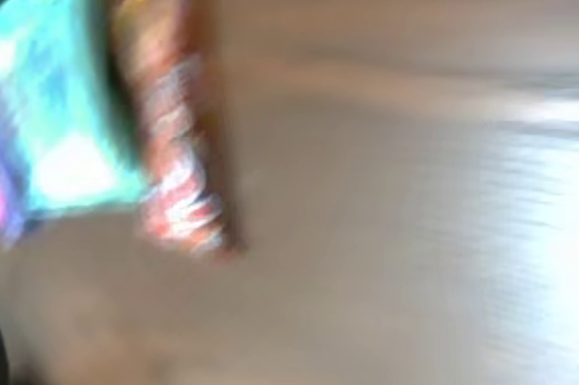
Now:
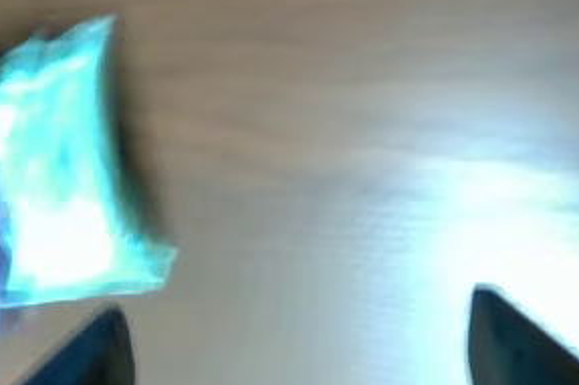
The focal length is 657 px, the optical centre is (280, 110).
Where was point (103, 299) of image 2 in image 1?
[119, 219]
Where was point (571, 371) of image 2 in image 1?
on the gripper
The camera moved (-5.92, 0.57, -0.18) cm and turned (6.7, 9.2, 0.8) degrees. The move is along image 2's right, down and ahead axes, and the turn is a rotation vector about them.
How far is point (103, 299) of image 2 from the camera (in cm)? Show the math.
In image 1: (119, 219)
Lens distortion: small
Corrected for the turn = (119, 219) rotated by (-6.7, -9.2, -0.8) degrees = (-3, 312)
Parallax in x = -3 - 103 = -106 px
Pixels from centre = -3 - 280 = -283 px
Depth = (focal length × move right - pixels from centre × move ahead) / parallax = (657 × (-5.92) - (-283) × (-0.18)) / (-106) = (-3889.44 - 50.94) / (-106) = -3940.38 / (-106) = 37.2 cm
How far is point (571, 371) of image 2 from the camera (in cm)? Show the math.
In image 1: it moves with the camera, so can't triangulate
Depth ≈ 6.8 cm
